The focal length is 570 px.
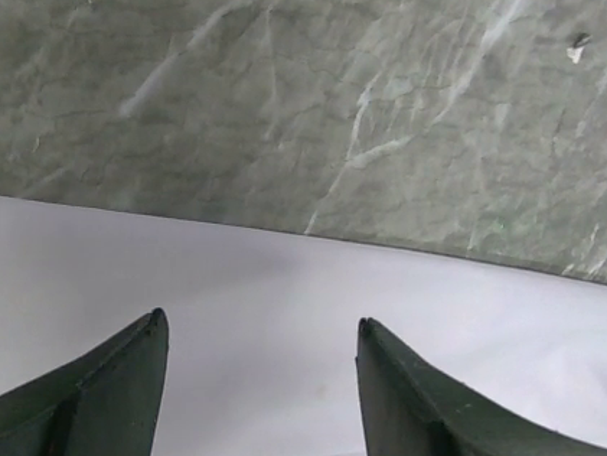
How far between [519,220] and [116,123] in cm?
18.8

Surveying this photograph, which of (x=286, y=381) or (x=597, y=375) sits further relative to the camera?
(x=597, y=375)

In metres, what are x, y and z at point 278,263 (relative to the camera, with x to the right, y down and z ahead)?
(-0.009, 0.013, 0.209)

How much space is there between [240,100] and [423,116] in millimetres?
76

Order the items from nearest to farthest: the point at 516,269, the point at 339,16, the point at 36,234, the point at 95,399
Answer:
the point at 95,399
the point at 36,234
the point at 339,16
the point at 516,269

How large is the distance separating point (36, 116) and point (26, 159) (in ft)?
0.041

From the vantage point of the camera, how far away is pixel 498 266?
0.270m

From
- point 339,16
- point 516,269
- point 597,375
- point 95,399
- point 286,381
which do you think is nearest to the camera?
point 95,399

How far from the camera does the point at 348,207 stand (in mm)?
217

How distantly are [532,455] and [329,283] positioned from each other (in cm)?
16.2

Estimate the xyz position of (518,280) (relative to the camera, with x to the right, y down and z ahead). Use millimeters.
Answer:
(106, 26, 281)

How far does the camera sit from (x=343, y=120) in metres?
0.205

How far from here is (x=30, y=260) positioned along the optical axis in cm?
16.6

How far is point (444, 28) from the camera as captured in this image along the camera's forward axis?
0.215 meters

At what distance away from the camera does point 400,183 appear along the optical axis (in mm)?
226

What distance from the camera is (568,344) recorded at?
1.054ft

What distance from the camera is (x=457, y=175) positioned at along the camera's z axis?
0.788 feet

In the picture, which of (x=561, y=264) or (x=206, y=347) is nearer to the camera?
(x=206, y=347)

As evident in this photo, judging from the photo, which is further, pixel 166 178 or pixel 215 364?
pixel 215 364

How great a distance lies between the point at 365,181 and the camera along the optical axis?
0.218 metres

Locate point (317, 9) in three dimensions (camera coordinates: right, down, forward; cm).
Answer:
(0.5, -7.1, 18.8)

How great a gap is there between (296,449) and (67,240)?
0.138 meters

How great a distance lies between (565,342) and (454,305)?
0.100m
